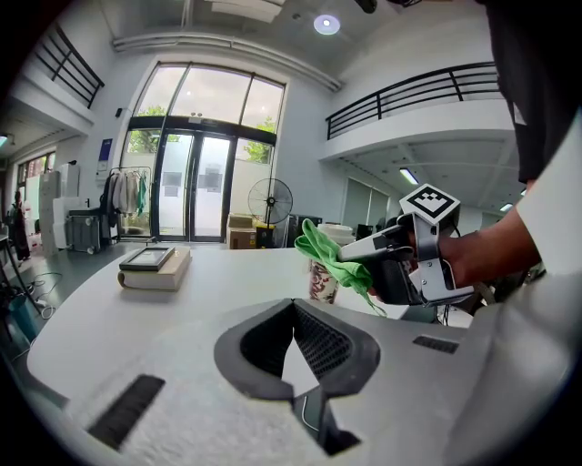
The distance from the camera to the point at (275, 149) is 2.9 m.
Given the point at (218, 134) and the point at (306, 178), the farther one from the lens is the point at (306, 178).
Along the optical axis, the point at (393, 167) is offset behind the point at (232, 217) by 0.7 m.
A string stretched from the point at (232, 217) to the point at (306, 178) would measure 2.0 m.
